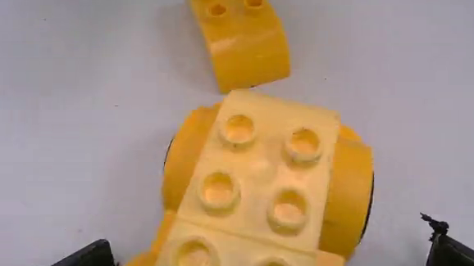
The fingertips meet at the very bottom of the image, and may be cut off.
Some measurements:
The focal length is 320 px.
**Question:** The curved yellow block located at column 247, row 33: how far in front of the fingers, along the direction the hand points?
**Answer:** Approximately 6.1 centimeters

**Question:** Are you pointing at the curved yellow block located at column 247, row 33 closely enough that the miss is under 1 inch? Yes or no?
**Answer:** No

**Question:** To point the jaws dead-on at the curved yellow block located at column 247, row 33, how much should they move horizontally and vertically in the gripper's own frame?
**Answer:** Left: 0.9 centimeters / up: 5.5 centimeters

